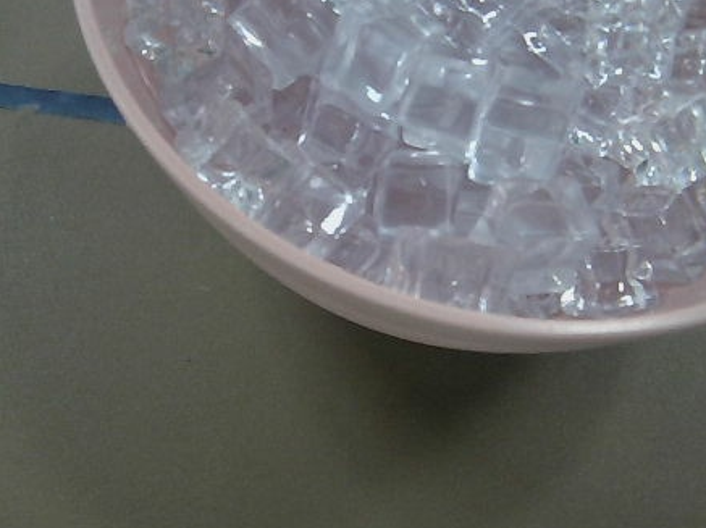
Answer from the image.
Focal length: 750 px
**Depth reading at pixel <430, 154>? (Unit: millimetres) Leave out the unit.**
194

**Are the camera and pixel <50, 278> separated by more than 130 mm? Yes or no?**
yes

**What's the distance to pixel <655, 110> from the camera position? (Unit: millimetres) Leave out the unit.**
203

